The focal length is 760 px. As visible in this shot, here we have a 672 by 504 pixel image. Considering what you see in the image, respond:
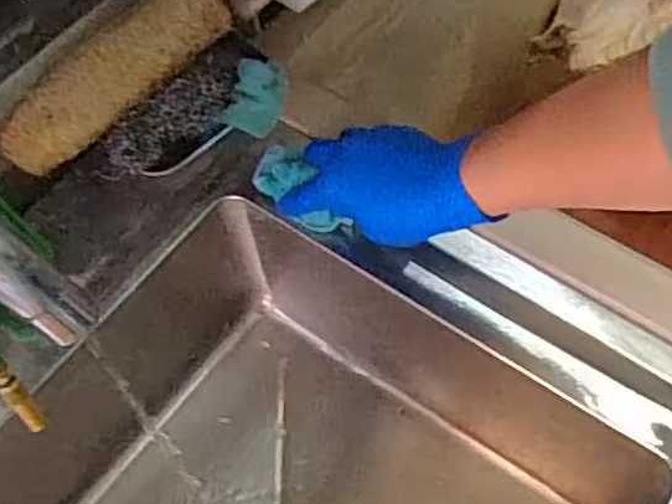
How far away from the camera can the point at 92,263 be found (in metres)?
0.553

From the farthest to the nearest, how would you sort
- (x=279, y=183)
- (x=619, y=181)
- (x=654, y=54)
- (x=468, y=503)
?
(x=468, y=503)
(x=279, y=183)
(x=619, y=181)
(x=654, y=54)

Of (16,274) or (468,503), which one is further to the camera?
(468,503)

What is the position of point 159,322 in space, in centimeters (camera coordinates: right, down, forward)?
(-16.2, 6.5, 70.2)

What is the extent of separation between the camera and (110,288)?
1.868 feet

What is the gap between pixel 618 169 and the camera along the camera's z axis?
0.420 metres

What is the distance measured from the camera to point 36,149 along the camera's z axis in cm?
50.9

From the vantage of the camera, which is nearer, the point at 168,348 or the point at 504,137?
the point at 504,137

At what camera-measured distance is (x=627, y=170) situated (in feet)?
1.369

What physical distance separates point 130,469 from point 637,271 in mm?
479

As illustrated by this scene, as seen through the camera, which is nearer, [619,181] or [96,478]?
[619,181]

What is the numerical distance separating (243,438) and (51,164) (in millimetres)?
330

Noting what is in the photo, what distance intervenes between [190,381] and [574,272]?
0.377 m

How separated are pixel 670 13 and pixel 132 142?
1069mm

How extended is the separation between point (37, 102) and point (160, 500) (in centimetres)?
37.3

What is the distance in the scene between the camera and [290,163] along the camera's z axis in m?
0.600

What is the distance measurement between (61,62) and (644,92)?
14.46 inches

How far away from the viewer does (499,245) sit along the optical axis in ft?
1.937

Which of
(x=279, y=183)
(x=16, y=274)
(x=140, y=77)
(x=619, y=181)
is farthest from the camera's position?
(x=279, y=183)

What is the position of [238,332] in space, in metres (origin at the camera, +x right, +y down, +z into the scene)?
(-0.097, 0.080, 0.761)

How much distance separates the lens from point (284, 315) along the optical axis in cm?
78.0

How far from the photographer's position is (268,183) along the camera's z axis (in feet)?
2.029

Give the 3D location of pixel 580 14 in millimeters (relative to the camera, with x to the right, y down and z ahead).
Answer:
(409, -396, 1275)
